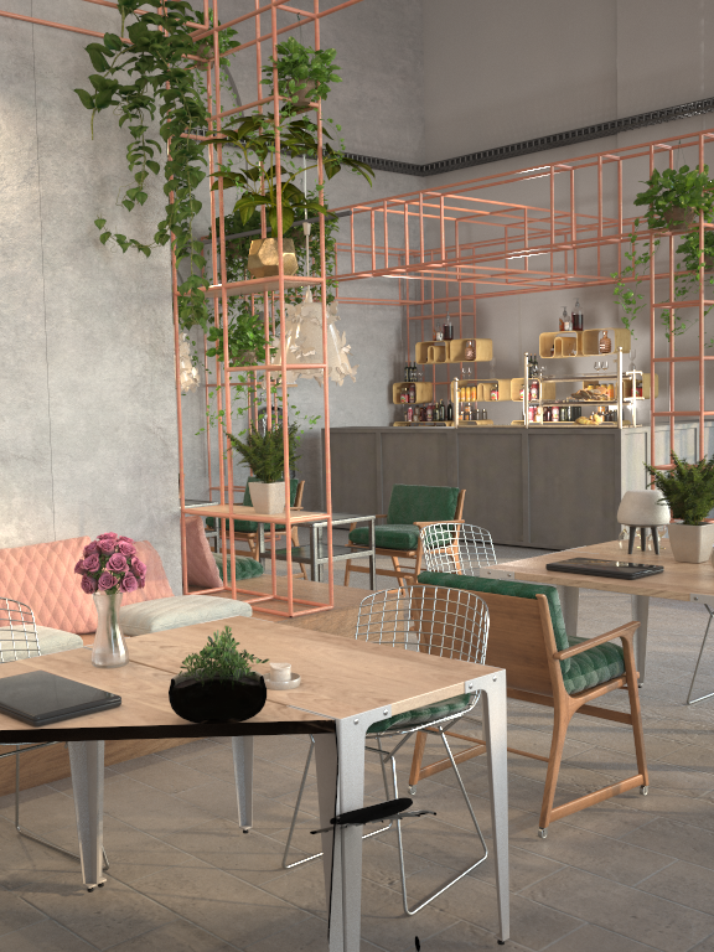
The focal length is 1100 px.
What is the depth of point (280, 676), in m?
3.07
